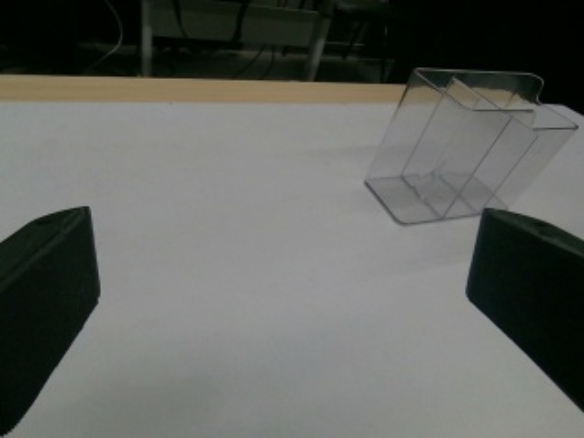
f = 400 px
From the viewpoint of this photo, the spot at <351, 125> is 43.7 centimeters away.
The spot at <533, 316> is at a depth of 8.5 centimeters.
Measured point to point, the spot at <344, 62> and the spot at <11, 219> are 225.5 centimeters apart.
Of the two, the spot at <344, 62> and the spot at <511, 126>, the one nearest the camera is the spot at <511, 126>.
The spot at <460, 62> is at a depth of 126.3 centimeters.
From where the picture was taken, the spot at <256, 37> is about 137.0 centimeters away.
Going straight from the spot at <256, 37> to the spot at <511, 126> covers 126.0 centimeters.
